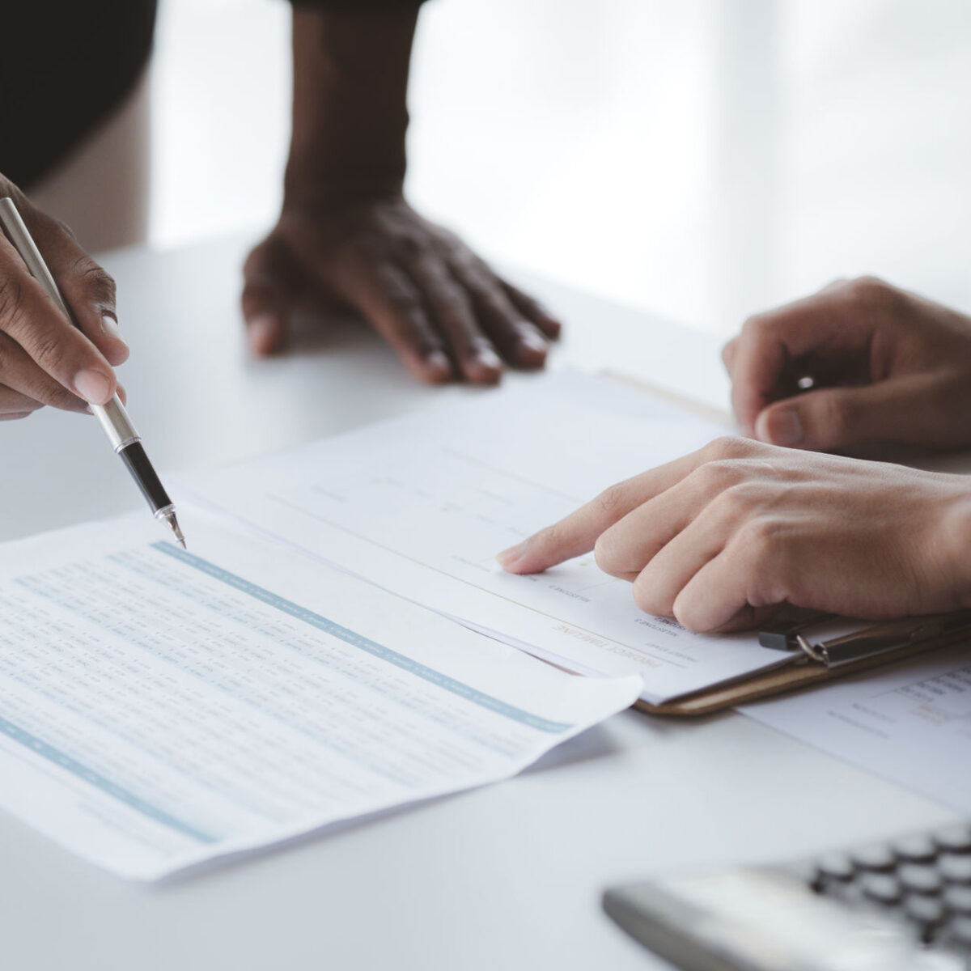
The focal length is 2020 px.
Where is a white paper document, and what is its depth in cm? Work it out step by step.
Pixel: (492, 503)
Edge pixels: (186, 484), (788, 659)
Size in pixels = √((788 - 186)² + (659 - 484)²) = 627 px
True size ≈ 23.5 cm
Distance from the camera = focal length · true size / size in pixels = 2020 · 23.5 / 627 = 75.7 cm
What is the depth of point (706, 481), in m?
0.68
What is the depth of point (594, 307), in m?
1.01
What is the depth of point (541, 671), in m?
0.64
